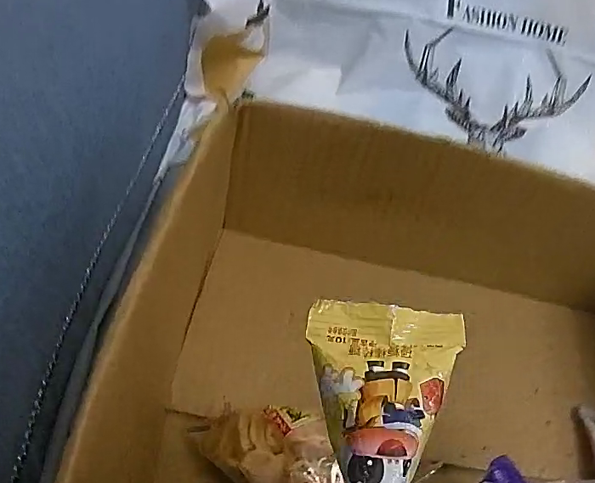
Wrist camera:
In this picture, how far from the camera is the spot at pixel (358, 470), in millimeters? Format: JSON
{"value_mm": 115}

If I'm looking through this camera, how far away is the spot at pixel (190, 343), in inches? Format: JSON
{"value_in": 12.5}

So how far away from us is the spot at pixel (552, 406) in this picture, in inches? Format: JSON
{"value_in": 12.6}

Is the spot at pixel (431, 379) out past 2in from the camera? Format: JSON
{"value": true}

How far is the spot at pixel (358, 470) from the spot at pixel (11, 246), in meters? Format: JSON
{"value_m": 0.191}

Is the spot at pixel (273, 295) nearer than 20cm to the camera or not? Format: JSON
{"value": false}

